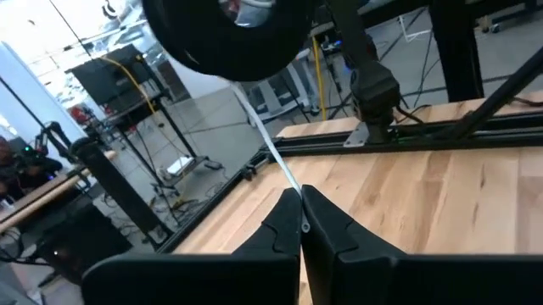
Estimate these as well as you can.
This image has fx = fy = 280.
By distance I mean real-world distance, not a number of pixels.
Measured point to point, the spot at pixel (165, 110) and the spot at pixel (491, 121) are 115 in apart.
Of the spot at pixel (483, 230) and the spot at pixel (165, 110), the more distant from the viewpoint is the spot at pixel (165, 110).
Measured from the camera, the farther of the spot at pixel (308, 178) and the spot at pixel (491, 121) is the spot at pixel (308, 178).
Relative to the camera, the spot at pixel (433, 175) sits at a depth of 18 in.
The distance from the camera to the spot at pixel (61, 140) comes out to 96 in.
Measured from the camera, the spot at pixel (90, 204) is 91 in away.
